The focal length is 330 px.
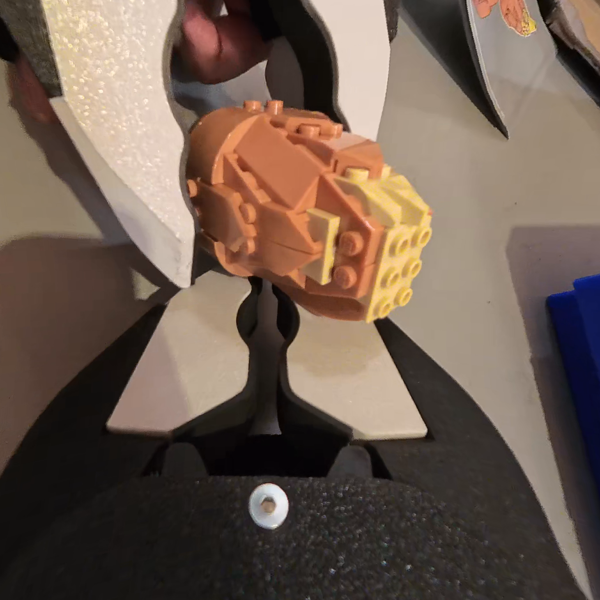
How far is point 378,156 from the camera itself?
0.075 m

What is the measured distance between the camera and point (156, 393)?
6.9cm

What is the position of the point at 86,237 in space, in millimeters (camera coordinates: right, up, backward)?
(-86, 25, -123)

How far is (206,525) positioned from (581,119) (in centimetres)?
38.1

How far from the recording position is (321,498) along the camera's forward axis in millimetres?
54

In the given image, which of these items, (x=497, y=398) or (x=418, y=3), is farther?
(x=418, y=3)

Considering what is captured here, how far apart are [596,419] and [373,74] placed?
0.229m

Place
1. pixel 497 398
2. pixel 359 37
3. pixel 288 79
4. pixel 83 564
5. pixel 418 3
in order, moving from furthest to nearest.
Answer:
1. pixel 418 3
2. pixel 497 398
3. pixel 288 79
4. pixel 359 37
5. pixel 83 564

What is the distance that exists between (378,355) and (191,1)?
12.9cm

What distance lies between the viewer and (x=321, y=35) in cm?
8.6

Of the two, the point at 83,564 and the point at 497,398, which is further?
the point at 497,398

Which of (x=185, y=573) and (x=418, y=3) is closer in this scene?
(x=185, y=573)

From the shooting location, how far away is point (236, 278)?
106mm

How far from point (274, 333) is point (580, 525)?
8.28 inches

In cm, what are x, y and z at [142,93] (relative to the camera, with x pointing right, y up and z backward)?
(-3.5, 4.6, -6.7)

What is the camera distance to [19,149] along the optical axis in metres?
0.115

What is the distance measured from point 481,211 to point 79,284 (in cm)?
22.9

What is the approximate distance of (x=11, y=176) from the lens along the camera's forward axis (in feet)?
0.373

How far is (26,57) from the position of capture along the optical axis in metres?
0.055

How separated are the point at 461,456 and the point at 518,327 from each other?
18.2cm

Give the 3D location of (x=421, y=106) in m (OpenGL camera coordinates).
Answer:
(0.076, 0.125, -0.211)

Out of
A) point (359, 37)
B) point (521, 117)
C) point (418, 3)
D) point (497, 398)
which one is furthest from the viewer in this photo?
point (521, 117)

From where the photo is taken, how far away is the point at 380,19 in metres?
0.094
